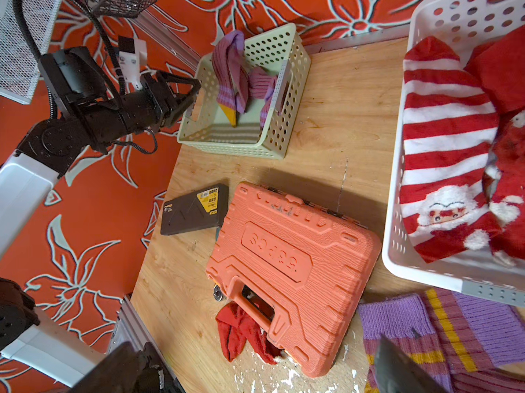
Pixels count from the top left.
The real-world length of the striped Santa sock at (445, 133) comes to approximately 0.21 m.
